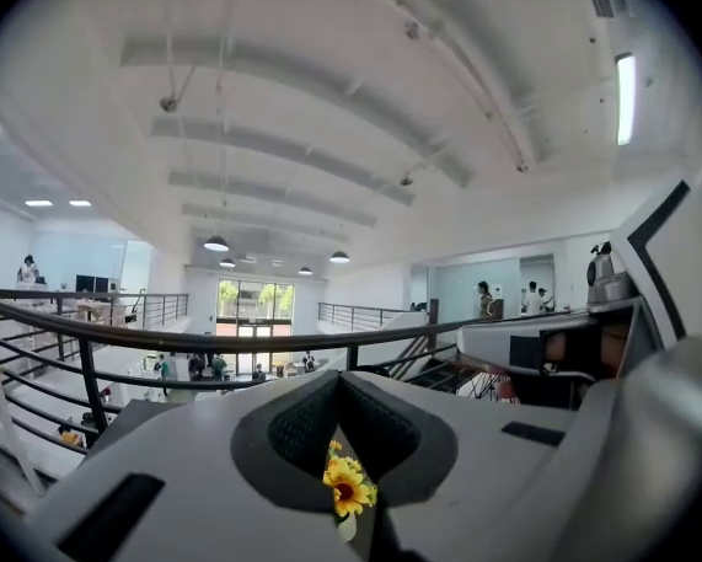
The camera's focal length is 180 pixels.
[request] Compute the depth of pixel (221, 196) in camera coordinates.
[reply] 3.13m
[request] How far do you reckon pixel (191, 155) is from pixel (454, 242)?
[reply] 4.98m
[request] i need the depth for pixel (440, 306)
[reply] 3.59m
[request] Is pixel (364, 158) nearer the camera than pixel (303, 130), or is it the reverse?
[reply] pixel (303, 130)
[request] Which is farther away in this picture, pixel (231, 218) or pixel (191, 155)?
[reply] pixel (231, 218)
